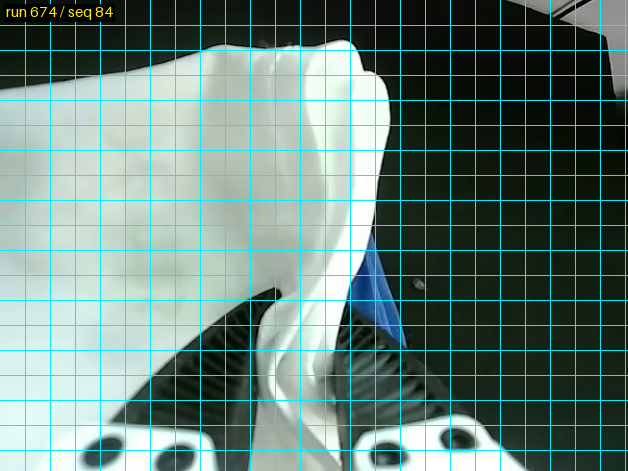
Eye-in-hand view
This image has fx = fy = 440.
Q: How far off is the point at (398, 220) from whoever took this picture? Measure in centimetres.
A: 27.2 cm
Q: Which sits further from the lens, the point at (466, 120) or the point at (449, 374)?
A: The point at (466, 120)
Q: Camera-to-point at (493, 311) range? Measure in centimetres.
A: 28.7 cm
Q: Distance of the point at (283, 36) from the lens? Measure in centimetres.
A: 26.4 cm
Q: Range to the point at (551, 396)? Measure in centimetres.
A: 29.3 cm
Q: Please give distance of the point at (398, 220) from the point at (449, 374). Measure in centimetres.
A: 9.8 cm
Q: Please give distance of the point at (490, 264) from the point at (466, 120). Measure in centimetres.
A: 10.0 cm
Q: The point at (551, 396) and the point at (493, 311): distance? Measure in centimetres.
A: 7.0 cm
